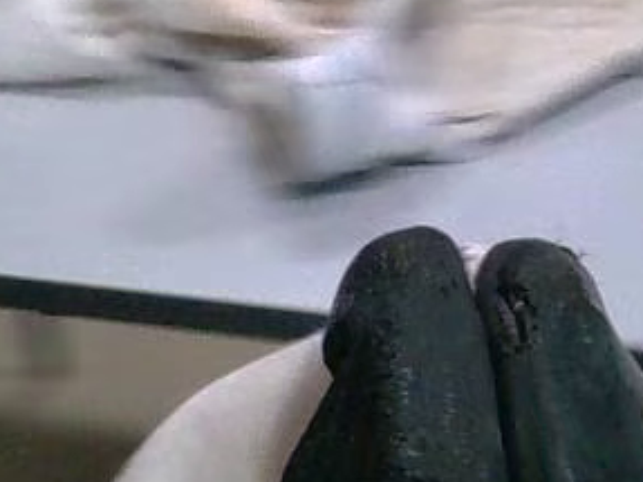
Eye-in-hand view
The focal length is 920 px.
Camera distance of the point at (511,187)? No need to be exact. about 40 centimetres
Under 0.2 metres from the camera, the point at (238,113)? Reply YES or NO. NO
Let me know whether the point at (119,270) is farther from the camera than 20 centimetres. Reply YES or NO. YES
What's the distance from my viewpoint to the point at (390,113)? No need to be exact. about 38 centimetres
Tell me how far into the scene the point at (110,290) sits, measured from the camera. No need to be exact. about 36 centimetres
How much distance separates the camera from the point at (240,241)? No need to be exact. about 38 centimetres
